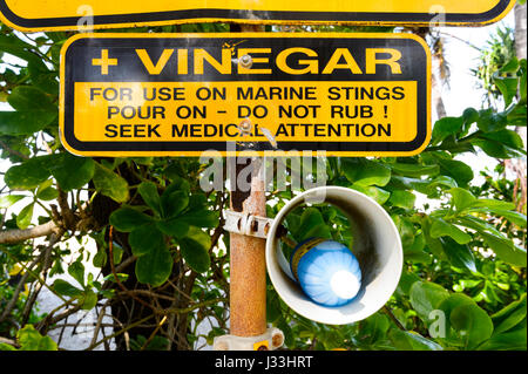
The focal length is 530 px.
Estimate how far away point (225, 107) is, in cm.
63.5
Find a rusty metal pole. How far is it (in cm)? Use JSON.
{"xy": [249, 255], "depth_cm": 64.5}
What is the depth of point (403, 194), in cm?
74.8
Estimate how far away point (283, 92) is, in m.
0.635
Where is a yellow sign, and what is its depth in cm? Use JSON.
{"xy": [244, 93], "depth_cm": 63.5}
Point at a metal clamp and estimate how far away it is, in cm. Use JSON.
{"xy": [246, 224], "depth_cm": 63.1}
